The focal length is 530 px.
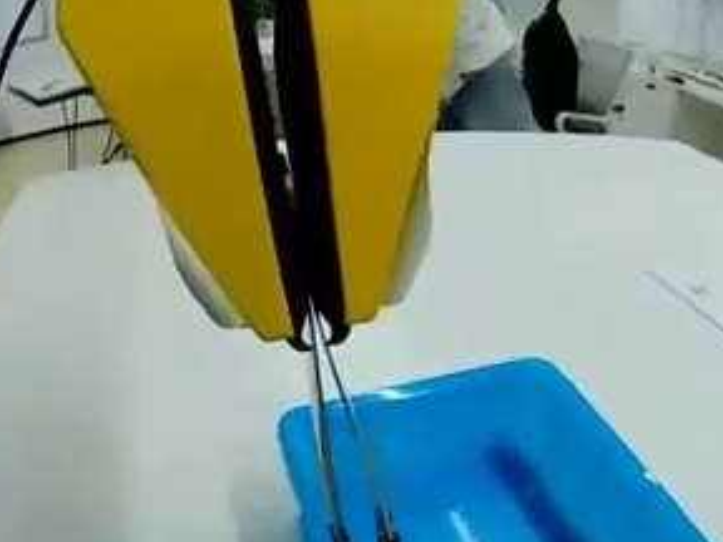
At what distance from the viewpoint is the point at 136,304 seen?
0.348m

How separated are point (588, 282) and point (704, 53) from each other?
5615 mm

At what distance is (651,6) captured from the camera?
4.007 metres

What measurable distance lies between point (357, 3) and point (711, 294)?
45.5 centimetres

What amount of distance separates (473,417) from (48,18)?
14.314ft

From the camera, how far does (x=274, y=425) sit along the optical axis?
0.256 metres

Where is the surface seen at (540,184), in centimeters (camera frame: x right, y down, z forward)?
(21.2, -10.6, 60.4)

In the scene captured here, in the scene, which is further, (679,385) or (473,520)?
(679,385)

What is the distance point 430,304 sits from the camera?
35.9 centimetres

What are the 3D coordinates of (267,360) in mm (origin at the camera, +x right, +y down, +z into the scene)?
(-55, 51, 301)

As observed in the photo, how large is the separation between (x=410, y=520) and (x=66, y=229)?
16.83 inches

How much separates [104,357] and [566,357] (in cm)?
28.5

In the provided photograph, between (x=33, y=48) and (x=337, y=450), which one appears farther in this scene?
(x=33, y=48)

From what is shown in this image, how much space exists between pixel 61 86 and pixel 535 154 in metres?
0.679

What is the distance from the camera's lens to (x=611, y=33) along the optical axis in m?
3.862

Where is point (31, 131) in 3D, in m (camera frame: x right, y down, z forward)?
(-2.695, -1.201, 3.656)

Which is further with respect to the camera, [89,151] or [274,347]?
[89,151]

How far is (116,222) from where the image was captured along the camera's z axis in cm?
47.5

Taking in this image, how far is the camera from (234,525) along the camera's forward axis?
20.1 cm

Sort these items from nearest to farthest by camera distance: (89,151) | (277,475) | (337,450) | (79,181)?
(337,450), (277,475), (79,181), (89,151)

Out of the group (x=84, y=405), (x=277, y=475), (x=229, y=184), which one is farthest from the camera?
(x=84, y=405)

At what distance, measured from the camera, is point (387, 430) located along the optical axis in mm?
206

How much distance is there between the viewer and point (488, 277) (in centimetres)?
39.7
